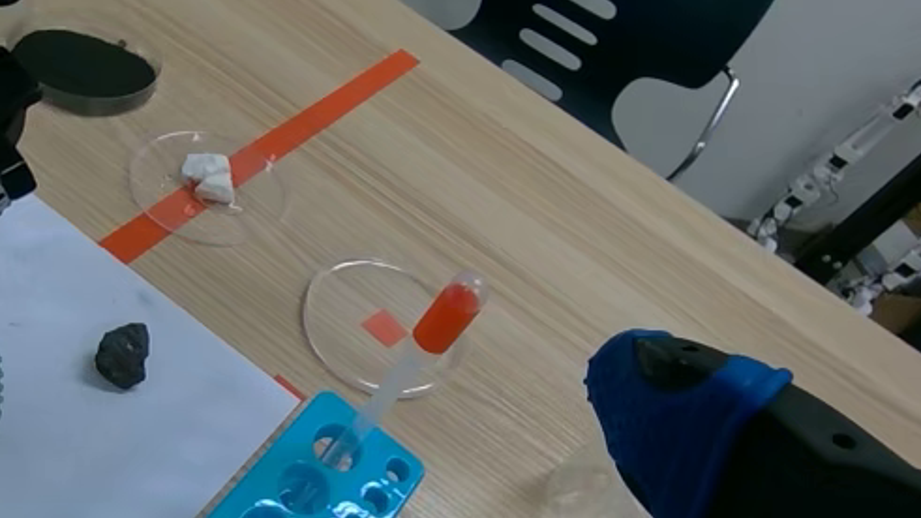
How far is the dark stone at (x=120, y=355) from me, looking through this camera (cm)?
about 32 cm
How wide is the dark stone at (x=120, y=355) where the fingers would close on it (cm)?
about 2 cm
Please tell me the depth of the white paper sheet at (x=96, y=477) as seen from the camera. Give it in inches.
about 12 in
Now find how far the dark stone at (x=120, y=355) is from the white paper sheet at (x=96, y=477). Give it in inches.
about 2 in
